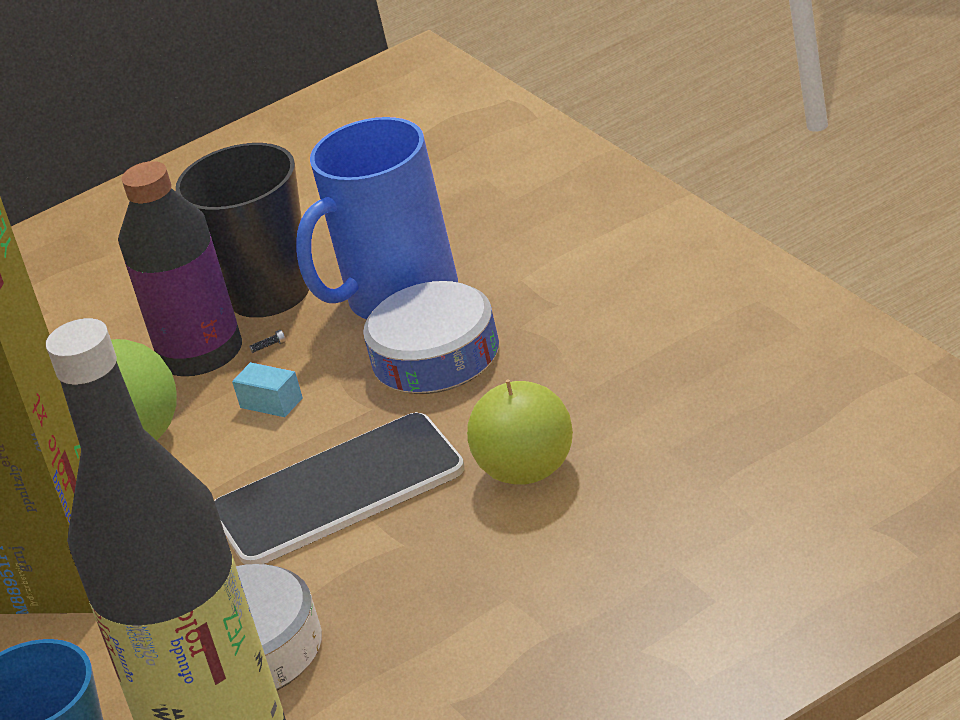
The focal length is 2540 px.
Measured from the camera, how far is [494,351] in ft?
5.417

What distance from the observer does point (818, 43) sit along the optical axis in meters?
3.551

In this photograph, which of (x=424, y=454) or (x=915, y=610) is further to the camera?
(x=424, y=454)

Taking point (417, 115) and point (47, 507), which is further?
point (417, 115)

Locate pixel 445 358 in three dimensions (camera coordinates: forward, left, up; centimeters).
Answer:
(162.2, 2.2, 0.1)

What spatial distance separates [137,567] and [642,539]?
353mm

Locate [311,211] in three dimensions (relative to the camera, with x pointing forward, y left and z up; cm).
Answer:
(166.2, 11.0, 9.7)

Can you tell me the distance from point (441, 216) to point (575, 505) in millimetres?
275

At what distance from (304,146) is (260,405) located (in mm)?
338

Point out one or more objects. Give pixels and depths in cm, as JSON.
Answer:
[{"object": "phone", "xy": [337, 488], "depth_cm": 156.5}, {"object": "cup", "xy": [251, 223], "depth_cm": 169.7}]

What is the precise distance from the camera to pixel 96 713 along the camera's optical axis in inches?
52.92

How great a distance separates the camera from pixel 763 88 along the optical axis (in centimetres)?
348.1

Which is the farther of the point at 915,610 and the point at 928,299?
the point at 928,299

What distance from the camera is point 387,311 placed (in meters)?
1.664

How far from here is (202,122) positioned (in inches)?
83.01

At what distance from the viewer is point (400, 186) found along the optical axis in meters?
1.661

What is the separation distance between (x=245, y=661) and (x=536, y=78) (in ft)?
7.845

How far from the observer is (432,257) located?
170.1cm
